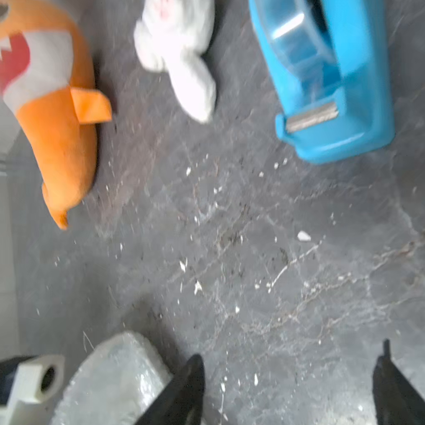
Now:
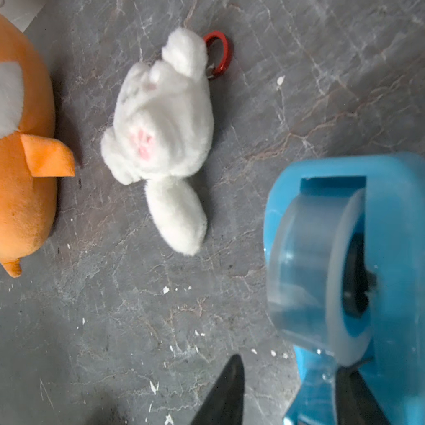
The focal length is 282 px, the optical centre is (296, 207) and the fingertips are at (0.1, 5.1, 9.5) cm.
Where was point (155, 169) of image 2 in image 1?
[173, 27]
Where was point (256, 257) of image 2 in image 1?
[254, 97]
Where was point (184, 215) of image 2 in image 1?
[197, 76]
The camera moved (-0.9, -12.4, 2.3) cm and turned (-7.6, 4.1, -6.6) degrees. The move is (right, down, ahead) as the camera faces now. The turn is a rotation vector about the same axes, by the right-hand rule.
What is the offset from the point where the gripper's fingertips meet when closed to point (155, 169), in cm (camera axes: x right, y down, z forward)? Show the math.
In image 1: (173, 27)
Lens distortion: small
Corrected for the turn = (173, 27) rotated by (7.6, -4.1, 6.6) degrees = (160, -55)
Shift in y = -55 - 169 = -224 px
Pixels from centre = -55 - 207 = -262 px
Depth = (focal length · move down - pixels from centre · move ahead) / shift = (282 · (-12.4) - (-262) · 2.3) / (-224) = (-3496.8 - (-602.6)) / (-224) = -2894.2 / (-224) = 12.9 cm
Right of the camera = (x - centre x) · depth / focal length = (155 - 296) · 12.9 / 282 = -6.5 cm
Down from the camera = (y - centre y) · depth / focal length = (169 - 207) · 12.9 / 282 = -1.7 cm
From the fingertips = (right, down, depth) - fingertips = (-6.5, -1.7, 12.9) - (0.1, 5.1, 9.5) = (-6.6, -6.8, 3.4) cm
Would closing now pinch that exact spot? no
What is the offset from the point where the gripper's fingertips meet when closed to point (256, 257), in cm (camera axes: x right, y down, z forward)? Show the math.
In image 1: (254, 97)
Lens distortion: small
Corrected for the turn = (254, 97) rotated by (7.6, -4.1, 6.6) degrees = (246, 44)
Shift in y = 44 - 257 = -213 px
Pixels from centre = 44 - 207 = -163 px
Depth = (focal length · move down - pixels from centre · move ahead) / shift = (282 · (-12.4) - (-163) · 2.3) / (-213) = (-3496.8 - (-374.9)) / (-213) = -3121.9 / (-213) = 14.7 cm
Right of the camera ≈ -2.1 cm
Down from the camera ≈ 2.4 cm
From the fingertips = (right, down, depth) - fingertips = (-2.1, 2.4, 14.7) - (0.1, 5.1, 9.5) = (-2.2, -2.7, 5.2) cm
Would closing now pinch that exact spot? no
